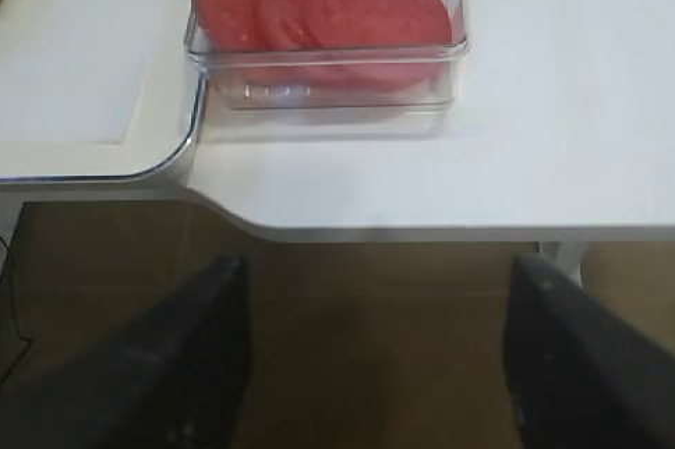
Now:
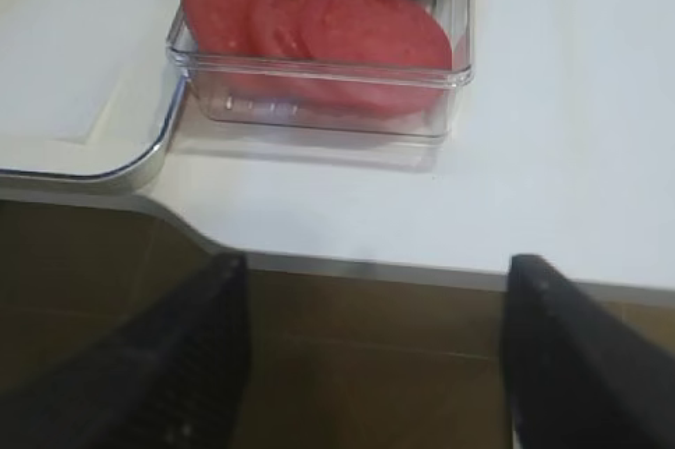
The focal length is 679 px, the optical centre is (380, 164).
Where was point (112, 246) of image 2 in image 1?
[152, 221]
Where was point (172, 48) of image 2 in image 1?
[189, 50]
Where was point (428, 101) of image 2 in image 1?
[432, 71]
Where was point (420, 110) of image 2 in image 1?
[425, 80]
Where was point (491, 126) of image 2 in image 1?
[493, 86]
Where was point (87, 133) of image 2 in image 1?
[122, 133]
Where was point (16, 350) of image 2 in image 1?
[76, 328]
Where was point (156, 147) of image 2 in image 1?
[188, 141]
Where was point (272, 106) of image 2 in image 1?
[287, 90]
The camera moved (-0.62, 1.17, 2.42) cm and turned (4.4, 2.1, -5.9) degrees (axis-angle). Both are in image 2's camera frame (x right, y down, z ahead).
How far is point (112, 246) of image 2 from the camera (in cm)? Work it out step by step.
Match in image 1: (152, 221)
Lens distortion: small
Corrected for the turn = (152, 221) rotated by (-4.4, -2.1, 5.9) degrees = (114, 249)
Disparity in y = 249 - 246 = 3 px, too small to triangulate
Estimated depth ≈ 120.3 cm
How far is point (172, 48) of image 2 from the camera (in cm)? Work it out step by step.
Match in image 1: (189, 50)
Lens distortion: small
Corrected for the turn = (189, 50) rotated by (-4.4, -2.1, 5.9) degrees = (174, 82)
Disparity in y = 82 - 48 = 34 px
Pixels from centre = 82 - 164 = -82 px
Depth = (focal length · move down - pixels from centre · move ahead) / disparity = (679 · 1.17 - (-82) · 2.42) / 34 = (794.43 - (-198.44)) / 34 = 992.87 / 34 = 29.2 cm
